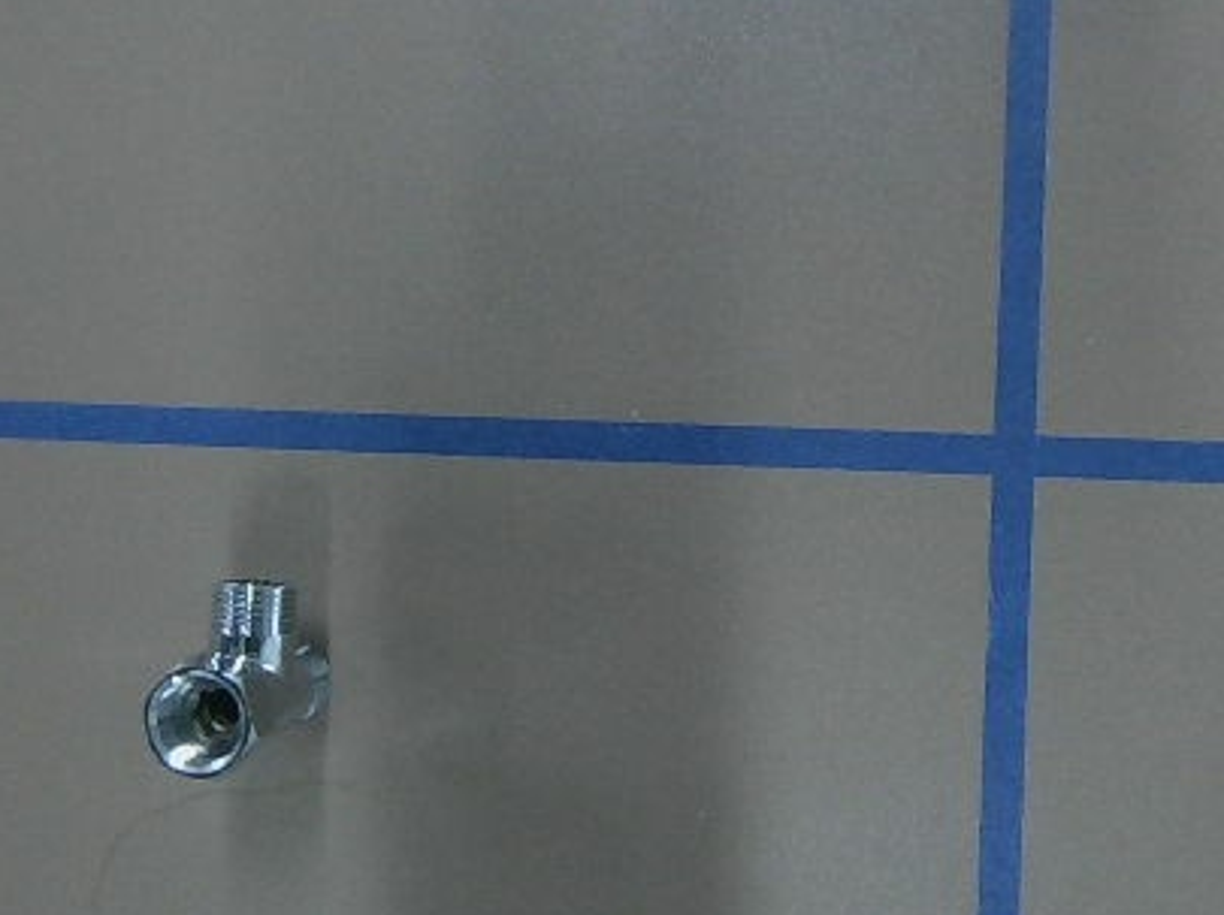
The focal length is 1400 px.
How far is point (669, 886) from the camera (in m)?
0.35
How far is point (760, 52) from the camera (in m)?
0.35
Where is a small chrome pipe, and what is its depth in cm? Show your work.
Pixel: (261, 683)
Opposite edges: (147, 724), (296, 633)
Apparent size = √((296 − 147)² + (724 − 633)²) = 175 px
Physical size ≈ 4.1 cm
Depth = focal length × physical size / apparent size = 1400 × 4.1 / 175 = 32.8 cm
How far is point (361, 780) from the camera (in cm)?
35.9
